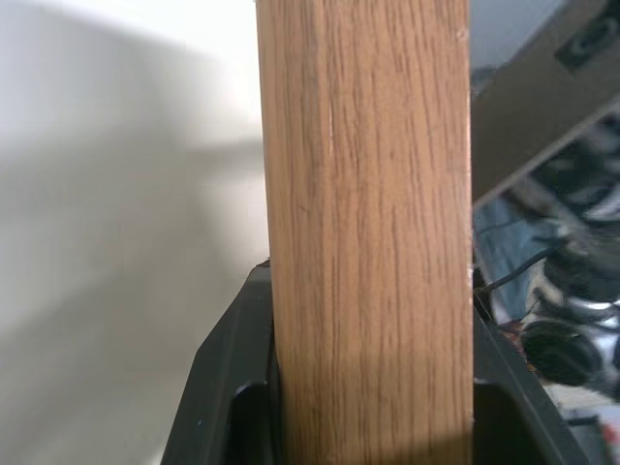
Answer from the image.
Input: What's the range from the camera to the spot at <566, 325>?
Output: The range from the camera to the spot at <566, 325> is 30.4 centimeters.
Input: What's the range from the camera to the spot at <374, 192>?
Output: The range from the camera to the spot at <374, 192> is 5.2 centimeters.
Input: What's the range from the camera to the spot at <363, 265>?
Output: The range from the camera to the spot at <363, 265> is 5.3 centimeters.
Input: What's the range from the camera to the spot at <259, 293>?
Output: The range from the camera to the spot at <259, 293> is 7.3 centimeters.
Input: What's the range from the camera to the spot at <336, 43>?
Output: The range from the camera to the spot at <336, 43> is 5.1 centimeters.
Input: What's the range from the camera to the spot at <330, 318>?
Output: The range from the camera to the spot at <330, 318> is 5.3 centimeters.
